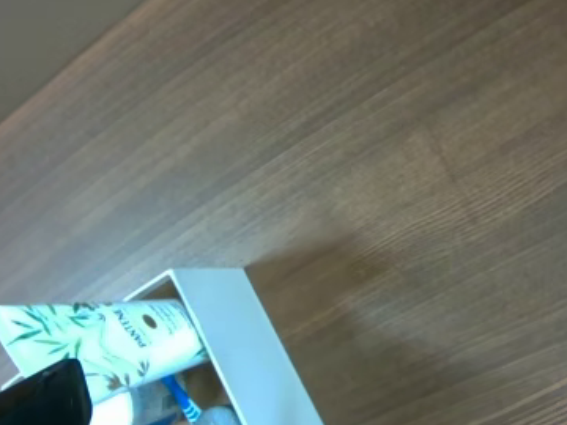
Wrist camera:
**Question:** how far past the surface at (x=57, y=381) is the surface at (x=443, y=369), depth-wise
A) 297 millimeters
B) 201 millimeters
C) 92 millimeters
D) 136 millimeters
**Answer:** A) 297 millimeters

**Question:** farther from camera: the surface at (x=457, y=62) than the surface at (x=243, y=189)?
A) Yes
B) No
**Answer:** B) No

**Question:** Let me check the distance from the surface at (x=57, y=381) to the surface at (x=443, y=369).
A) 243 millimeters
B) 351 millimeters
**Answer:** B) 351 millimeters

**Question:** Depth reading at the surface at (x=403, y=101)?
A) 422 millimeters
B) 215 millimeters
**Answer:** A) 422 millimeters

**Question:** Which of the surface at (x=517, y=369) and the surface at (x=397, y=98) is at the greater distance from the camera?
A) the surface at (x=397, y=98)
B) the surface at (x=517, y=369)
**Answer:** A) the surface at (x=397, y=98)

